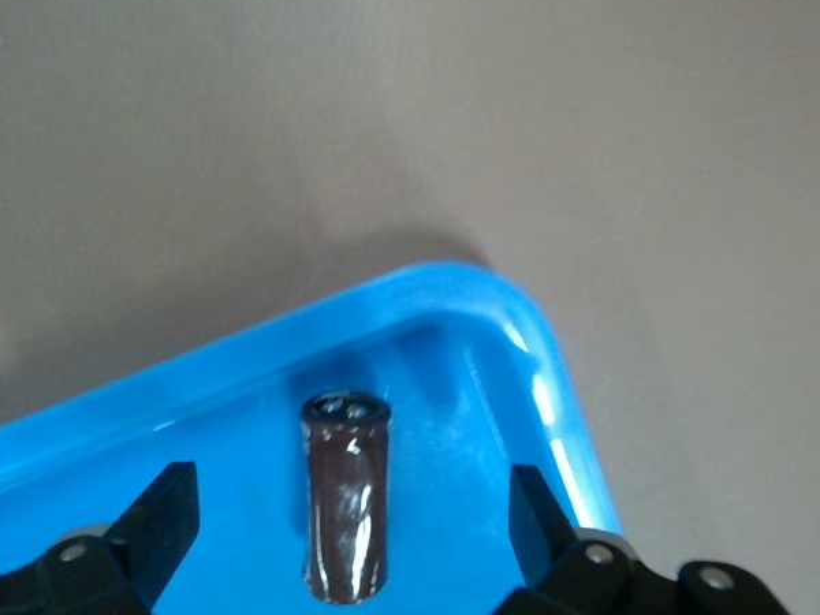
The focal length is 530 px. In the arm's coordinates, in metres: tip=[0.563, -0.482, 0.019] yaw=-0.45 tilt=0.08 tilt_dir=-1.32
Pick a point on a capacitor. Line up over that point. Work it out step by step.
Capacitor: pixel (345, 496)
Going straight down, the gripper lands at: (353, 493)
Error right in the image: about -0.002 m
Error up in the image: about 0.001 m
Image right, in the arm's axes = (cos(yaw), sin(yaw)) = (cos(-0.45), sin(-0.45)) = (0.900, -0.435)
Image up, in the arm's axes = (-sin(yaw), cos(yaw)) = (0.435, 0.900)
Move = error right * image right + error up * image up = -0.002 * (0.900, -0.435) + 0.001 * (0.435, 0.900) = (-0.001, 0.002) m
Target = tip + move = (0.563, -0.482) + (-0.001, 0.002) = (0.562, -0.480) m
Distance to move = sqrt((-0.001)^2 + 0.002^2) = 0.002 m
Lined up before moving (within 0.02 m)? 0.002 < 0.02, so yes
